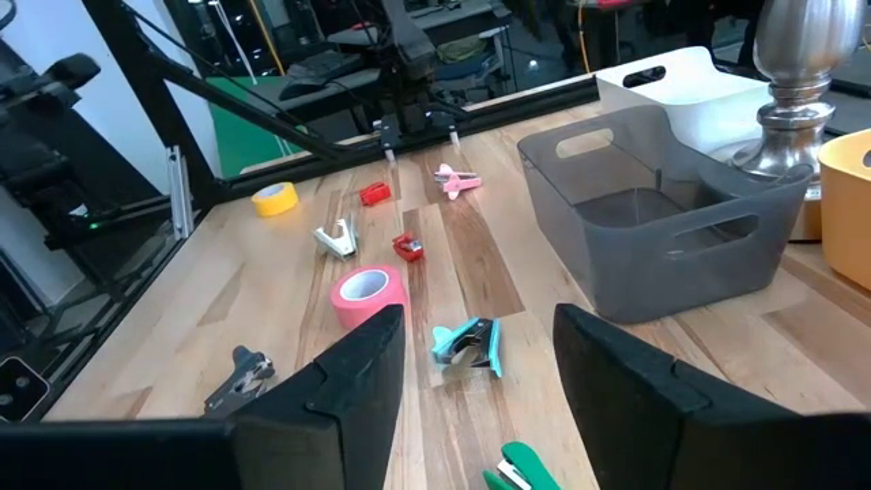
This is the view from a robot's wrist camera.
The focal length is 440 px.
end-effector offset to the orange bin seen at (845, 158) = 24cm right, 1cm up, 18cm forward
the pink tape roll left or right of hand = left
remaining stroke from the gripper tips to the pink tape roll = 25cm
